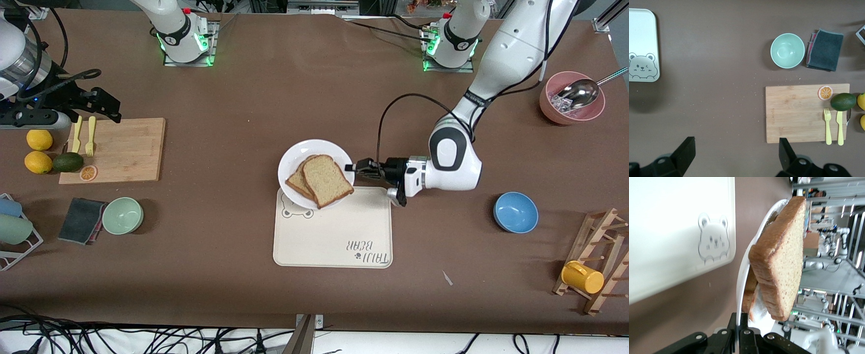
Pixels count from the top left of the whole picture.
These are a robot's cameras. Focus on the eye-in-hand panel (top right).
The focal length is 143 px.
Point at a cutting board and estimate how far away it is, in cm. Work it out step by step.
Position in the image: (795, 114)
Opposite edges: (806, 85), (808, 141)
Size in pixels = sqrt((808 - 806)^2 + (141 - 85)^2) = 56 px
True size: about 23.7 cm
Depth = focal length * true size / size in pixels = 143 * 23.7 / 56 = 60.5 cm
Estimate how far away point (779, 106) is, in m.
0.568
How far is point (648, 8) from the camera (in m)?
0.532
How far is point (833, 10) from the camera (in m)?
0.527
